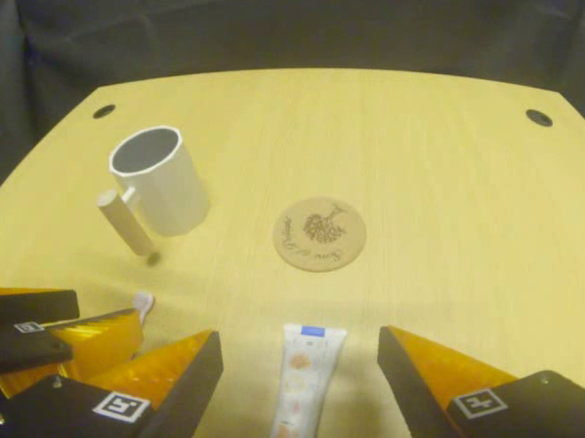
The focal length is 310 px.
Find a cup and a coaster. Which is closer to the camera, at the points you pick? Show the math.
Cup: pixel (169, 197), depth ≈ 26.8 cm
Coaster: pixel (321, 229), depth ≈ 30.4 cm
Depths: 26.8 < 30.4
Answer: cup
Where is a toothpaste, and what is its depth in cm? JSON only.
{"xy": [313, 343], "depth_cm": 19.7}
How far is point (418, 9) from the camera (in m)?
0.452
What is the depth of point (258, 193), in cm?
34.9
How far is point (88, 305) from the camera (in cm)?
24.2
